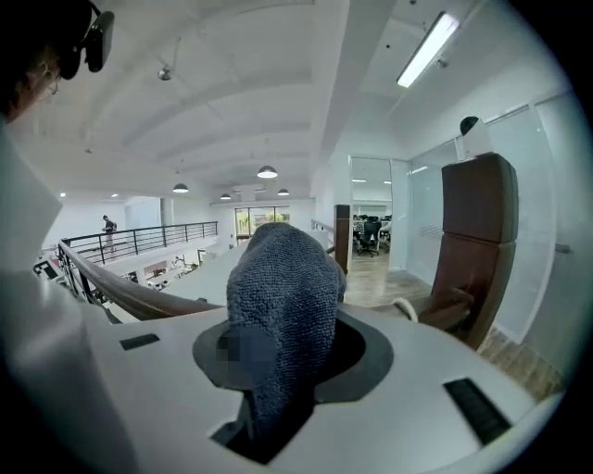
- Where along the depth axis is point (395, 177), counting from the camera?
- Close to 2.33 meters.
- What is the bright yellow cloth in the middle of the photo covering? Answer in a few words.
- The cloth is dark blue-grey, not yellow.
- Distance to point (335, 166) exceeds distance to the post located at (342, 236) by how much?
- By about 0.93 meters.
- what is distance of point (396, 159) to the camera
- Roughly 2.26 meters.
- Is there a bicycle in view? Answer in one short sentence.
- No, there is no bicycle in view.
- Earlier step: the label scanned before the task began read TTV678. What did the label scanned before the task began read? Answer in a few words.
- TTV678
- Where along the depth axis is point (372, 241), counting from the camera?
- Close to 3.62 meters.
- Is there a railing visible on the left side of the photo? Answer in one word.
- Yes
